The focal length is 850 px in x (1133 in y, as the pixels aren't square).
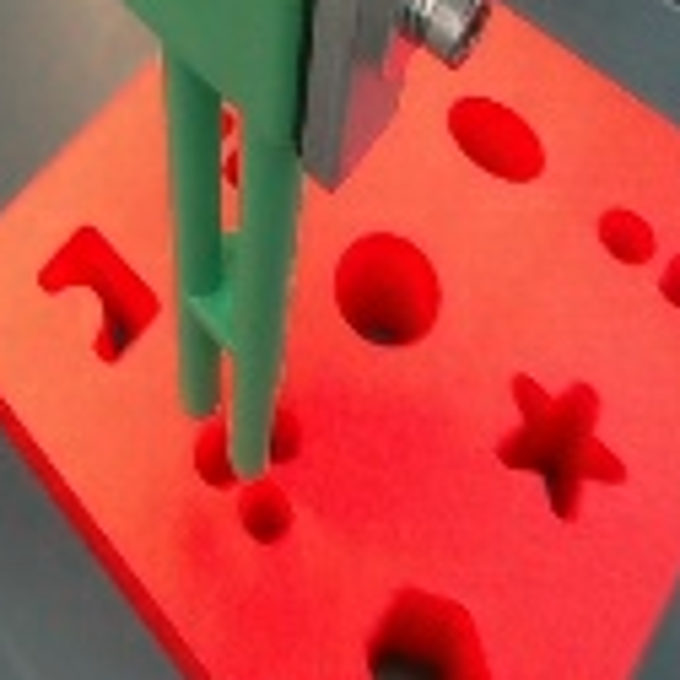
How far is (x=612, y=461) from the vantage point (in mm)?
286

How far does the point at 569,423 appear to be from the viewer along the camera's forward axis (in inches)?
11.88

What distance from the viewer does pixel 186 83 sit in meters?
0.150

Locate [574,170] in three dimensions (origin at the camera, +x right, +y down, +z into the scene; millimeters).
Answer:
(85, -48, 326)

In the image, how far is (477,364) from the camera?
292 mm

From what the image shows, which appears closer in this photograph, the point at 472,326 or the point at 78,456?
the point at 78,456

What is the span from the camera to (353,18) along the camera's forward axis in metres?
0.111

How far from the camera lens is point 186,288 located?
0.627ft

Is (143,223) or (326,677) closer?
(326,677)

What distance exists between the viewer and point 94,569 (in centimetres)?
30.3

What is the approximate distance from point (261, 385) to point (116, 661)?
0.138 meters

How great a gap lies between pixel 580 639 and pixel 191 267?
145 millimetres

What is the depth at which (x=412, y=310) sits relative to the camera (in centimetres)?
32.7

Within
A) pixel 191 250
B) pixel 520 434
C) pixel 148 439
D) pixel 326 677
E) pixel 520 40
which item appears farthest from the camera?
pixel 520 40

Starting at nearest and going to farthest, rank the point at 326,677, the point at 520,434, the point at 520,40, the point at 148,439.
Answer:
the point at 326,677 → the point at 148,439 → the point at 520,434 → the point at 520,40

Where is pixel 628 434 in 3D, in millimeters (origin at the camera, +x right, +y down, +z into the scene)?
(89, 21, 287)

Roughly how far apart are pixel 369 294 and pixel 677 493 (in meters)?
0.112

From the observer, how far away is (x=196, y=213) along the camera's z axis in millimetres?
173

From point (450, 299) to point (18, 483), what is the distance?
168 millimetres

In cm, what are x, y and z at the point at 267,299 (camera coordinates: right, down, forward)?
(-1.5, -0.6, 17.1)

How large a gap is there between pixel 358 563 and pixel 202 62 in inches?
6.14

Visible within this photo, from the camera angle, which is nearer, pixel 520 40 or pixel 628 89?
pixel 520 40

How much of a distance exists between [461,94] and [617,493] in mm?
126
